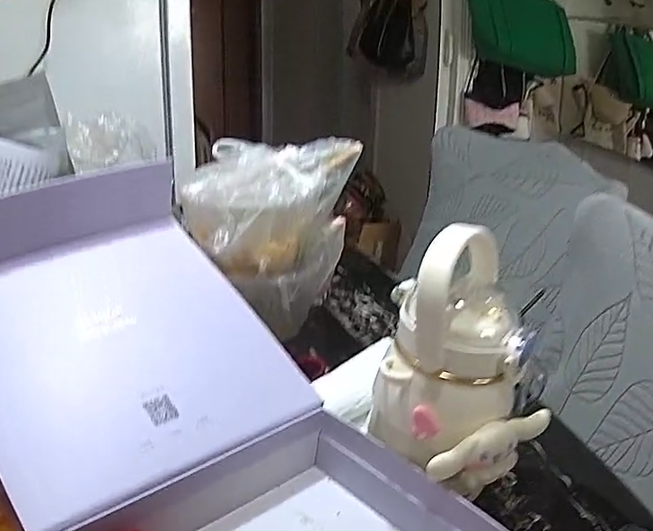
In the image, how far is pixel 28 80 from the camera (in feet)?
1.59

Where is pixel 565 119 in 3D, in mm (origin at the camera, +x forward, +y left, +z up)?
(2204, -1046, 680)

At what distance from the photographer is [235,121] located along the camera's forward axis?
3.88 meters

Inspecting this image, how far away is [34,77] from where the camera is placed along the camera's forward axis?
0.48 metres

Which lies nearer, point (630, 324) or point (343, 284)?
point (630, 324)

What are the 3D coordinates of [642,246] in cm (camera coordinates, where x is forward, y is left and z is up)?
(54.9, -35.5, 4.2)

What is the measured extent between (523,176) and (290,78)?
2.88m

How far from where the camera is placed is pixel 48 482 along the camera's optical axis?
0.27m

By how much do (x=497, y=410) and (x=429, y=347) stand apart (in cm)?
6.4

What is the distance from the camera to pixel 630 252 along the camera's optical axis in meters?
0.55

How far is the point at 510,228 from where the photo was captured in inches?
35.11

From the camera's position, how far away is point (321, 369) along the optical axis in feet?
1.75

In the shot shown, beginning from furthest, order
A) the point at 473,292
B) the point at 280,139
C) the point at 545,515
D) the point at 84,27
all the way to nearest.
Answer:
the point at 280,139
the point at 84,27
the point at 545,515
the point at 473,292

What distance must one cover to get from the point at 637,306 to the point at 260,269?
1.331 feet

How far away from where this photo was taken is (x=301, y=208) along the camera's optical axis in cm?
50.9

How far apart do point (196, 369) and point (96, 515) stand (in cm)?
12.6

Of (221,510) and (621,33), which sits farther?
(621,33)

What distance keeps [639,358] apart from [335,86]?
8.943 feet

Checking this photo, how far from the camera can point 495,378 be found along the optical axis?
0.32 m

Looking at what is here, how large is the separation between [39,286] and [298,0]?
336.8cm

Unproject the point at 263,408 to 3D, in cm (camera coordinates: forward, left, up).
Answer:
(36.1, 4.2, -9.6)

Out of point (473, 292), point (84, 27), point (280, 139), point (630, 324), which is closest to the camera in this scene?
point (473, 292)

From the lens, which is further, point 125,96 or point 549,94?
point 549,94
